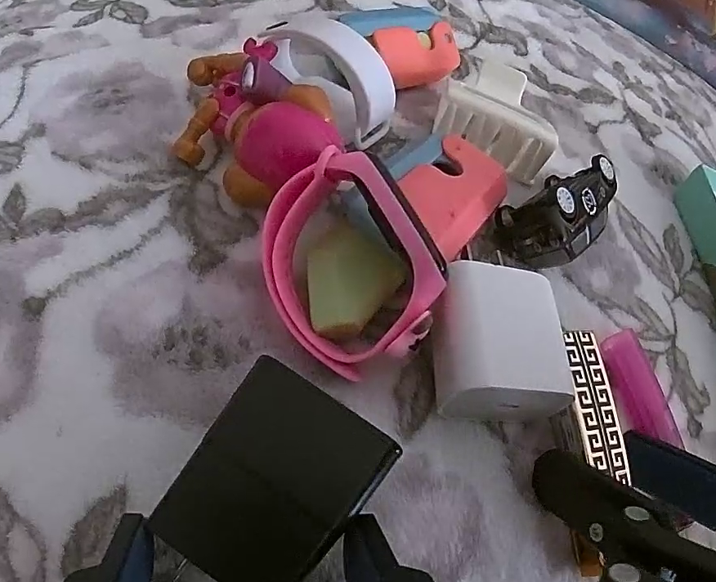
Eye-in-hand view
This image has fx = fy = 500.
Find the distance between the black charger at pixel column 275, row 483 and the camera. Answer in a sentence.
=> The black charger at pixel column 275, row 483 is at a depth of 0.10 m.
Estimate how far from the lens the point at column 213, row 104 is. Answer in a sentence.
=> The camera is separated from the point at column 213, row 104 by 0.18 m.
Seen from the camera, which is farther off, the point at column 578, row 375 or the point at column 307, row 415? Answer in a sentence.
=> For the point at column 578, row 375 versus the point at column 307, row 415, the deeper object is the point at column 578, row 375.
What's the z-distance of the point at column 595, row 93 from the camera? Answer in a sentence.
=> The camera is separated from the point at column 595, row 93 by 0.30 m.
